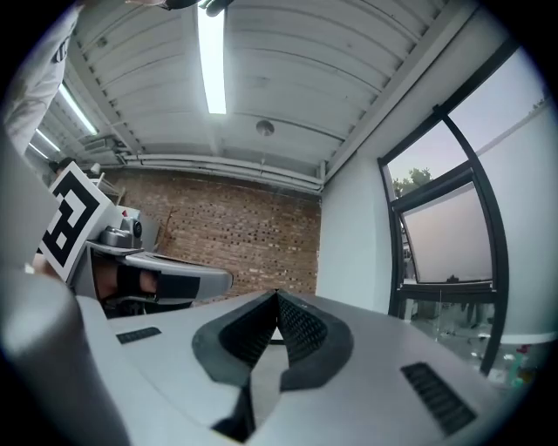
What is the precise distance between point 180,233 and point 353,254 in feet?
7.747

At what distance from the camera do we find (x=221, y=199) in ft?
6.565

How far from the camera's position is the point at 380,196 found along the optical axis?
118.8cm

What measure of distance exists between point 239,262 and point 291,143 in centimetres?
189.6

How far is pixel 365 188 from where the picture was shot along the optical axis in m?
1.243

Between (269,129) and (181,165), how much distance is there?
62.50 inches

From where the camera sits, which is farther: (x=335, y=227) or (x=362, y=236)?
(x=335, y=227)

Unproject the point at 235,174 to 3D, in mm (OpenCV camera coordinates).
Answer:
(-717, -810, 2027)

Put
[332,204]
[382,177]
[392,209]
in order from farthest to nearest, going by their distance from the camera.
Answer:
[332,204]
[382,177]
[392,209]

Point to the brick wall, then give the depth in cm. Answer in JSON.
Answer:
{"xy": [236, 239], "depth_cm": 189.0}

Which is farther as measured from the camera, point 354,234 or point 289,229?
point 289,229

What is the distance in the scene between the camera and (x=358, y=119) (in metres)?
1.182

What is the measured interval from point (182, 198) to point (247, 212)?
114.2 cm

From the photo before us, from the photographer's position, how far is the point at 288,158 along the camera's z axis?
6.760 feet

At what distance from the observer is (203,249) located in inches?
69.47

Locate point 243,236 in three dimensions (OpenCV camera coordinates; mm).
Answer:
(-535, 189, 1920)

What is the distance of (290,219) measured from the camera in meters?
2.125

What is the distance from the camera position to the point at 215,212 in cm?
193.1
